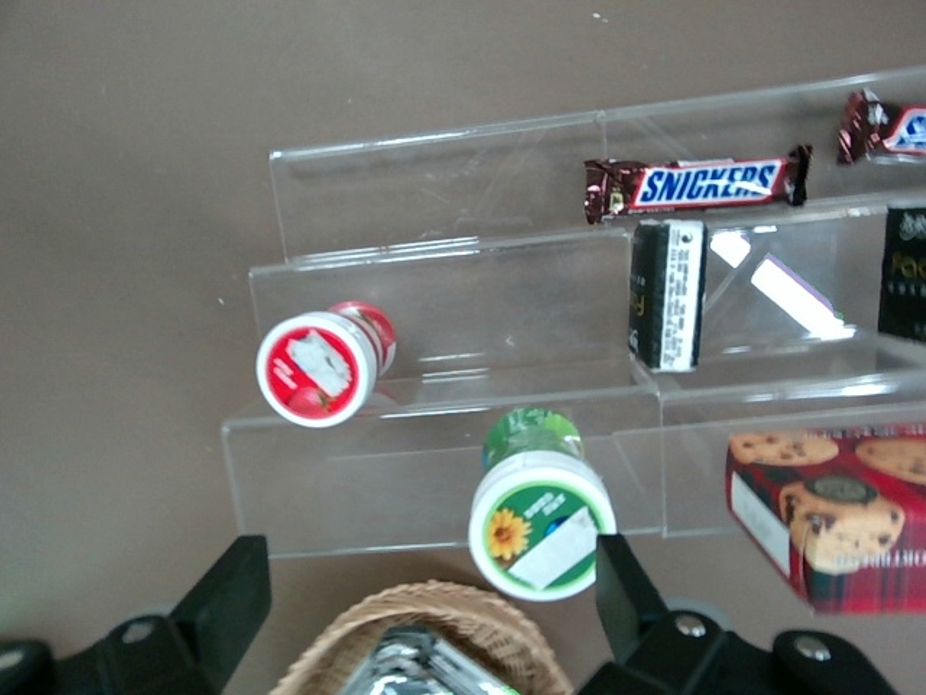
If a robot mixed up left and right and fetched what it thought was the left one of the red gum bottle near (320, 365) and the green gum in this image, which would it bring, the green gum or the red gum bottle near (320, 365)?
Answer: The green gum.
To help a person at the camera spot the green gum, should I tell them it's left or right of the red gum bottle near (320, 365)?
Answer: Right.
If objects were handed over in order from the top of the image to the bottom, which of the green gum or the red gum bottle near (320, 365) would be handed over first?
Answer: The red gum bottle.
